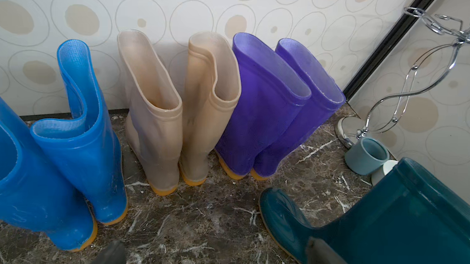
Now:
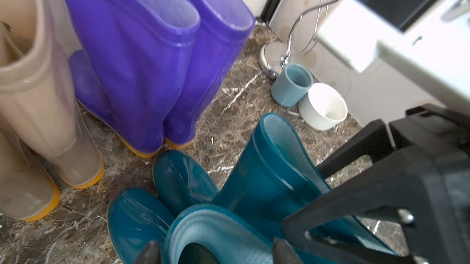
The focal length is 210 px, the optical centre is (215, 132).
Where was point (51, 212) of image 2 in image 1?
[170, 194]
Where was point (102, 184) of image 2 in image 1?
[202, 187]
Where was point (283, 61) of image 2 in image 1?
[360, 134]
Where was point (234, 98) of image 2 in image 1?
[309, 154]
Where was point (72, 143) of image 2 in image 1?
[213, 147]
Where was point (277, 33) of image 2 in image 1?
[356, 110]
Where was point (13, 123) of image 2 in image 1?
[207, 126]
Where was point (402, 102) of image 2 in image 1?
out of view
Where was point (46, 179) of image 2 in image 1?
[178, 169]
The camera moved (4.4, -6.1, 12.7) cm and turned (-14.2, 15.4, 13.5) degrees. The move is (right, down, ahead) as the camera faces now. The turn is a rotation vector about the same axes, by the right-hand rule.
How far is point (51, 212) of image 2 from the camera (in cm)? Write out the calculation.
Match in image 1: (170, 194)
Lens distortion: small, but non-square pixels can throw off triangulation
Depth by eye: about 30.9 cm
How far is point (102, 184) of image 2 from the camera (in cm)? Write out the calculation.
Match in image 1: (202, 187)
Lens distortion: small
Without the rotation = (202, 187) rotated by (14.2, -15.4, -13.5) degrees = (152, 143)
Parallax in x = 152 - 102 = 50 px
Pixels from centre = 152 - 215 = -63 px
Depth = (focal length * move right - pixels from centre * move ahead) / parallax = (210 * 4.4 - (-63) * 12.7) / 50 = (924 - (-800.1)) / 50 = 1724.1 / 50 = 34.5 cm
